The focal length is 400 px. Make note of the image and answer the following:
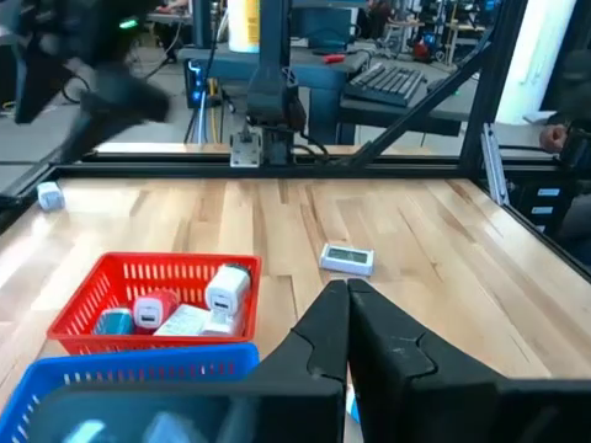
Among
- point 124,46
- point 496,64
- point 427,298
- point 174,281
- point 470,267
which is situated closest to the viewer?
point 124,46

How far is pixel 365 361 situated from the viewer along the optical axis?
0.081 meters

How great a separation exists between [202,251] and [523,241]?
17.37 inches

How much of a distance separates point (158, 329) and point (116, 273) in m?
0.079

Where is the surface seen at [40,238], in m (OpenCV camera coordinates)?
(-0.320, 0.021, 0.507)

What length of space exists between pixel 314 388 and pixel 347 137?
101.2 centimetres

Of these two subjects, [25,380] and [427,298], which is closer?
[25,380]

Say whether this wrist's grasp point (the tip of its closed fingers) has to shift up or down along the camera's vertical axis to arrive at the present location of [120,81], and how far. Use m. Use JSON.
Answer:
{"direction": "up", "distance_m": 0.127}

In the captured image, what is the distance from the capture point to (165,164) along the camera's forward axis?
2.269 ft

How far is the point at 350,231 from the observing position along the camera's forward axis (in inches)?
21.81

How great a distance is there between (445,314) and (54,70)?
1.471 feet

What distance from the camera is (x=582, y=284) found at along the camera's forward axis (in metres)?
0.465

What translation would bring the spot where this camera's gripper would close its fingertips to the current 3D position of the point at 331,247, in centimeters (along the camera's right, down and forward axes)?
(3.1, 1.2, 38.0)

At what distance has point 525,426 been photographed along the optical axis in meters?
0.035

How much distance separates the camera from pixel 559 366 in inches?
13.97

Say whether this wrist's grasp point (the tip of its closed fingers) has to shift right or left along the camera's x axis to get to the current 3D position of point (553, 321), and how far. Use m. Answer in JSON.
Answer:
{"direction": "right", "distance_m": 0.258}

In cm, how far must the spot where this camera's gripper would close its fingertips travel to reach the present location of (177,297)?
31.3

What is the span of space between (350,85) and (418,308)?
690 millimetres

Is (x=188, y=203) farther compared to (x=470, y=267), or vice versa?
(x=188, y=203)

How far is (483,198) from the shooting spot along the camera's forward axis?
2.191 feet

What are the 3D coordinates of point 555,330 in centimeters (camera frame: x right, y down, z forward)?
(26.7, 11.2, 39.6)

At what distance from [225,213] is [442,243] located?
30.7 cm

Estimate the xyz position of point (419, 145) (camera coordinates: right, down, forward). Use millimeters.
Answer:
(272, -167, 869)

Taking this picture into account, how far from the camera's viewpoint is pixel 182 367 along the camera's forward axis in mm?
287

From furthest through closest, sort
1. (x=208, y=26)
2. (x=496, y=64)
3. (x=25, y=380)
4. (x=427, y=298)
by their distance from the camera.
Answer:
(x=208, y=26), (x=496, y=64), (x=427, y=298), (x=25, y=380)

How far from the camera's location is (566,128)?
2.548ft

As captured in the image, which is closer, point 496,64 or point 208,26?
point 496,64
